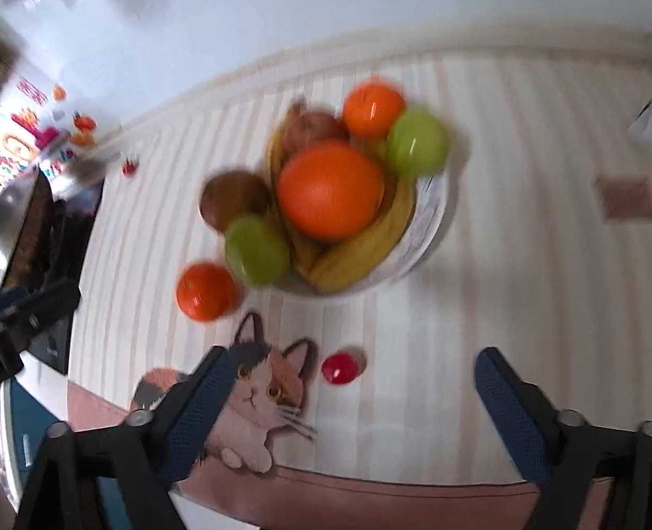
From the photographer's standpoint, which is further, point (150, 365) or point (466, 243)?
point (150, 365)

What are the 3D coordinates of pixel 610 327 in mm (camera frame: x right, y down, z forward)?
(241, 56, 195)

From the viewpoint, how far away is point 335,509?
0.763ft

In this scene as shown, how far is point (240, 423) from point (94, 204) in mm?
553

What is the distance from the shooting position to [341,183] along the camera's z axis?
0.23m

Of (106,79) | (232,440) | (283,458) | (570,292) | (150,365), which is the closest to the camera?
(570,292)

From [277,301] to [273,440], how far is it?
13.7 centimetres

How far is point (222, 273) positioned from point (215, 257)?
0.201ft

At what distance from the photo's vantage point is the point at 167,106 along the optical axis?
470 mm

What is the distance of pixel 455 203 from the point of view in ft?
0.93

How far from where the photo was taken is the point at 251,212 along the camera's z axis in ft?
0.92

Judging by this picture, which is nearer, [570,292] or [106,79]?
[570,292]

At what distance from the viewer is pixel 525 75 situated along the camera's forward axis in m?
0.29

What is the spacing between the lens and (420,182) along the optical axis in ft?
0.94

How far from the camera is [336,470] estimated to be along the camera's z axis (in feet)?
0.81

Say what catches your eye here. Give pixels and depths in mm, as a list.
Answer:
- brown card [625, 197]: 216 mm
- loose mandarin [205, 291]: 299 mm
- white fruit bowl [432, 218]: 258 mm
- small red tomato [340, 367]: 255 mm

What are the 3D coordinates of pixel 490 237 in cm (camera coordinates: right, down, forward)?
(14.5, -2.5, 26.2)

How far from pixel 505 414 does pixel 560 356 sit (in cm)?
19.5
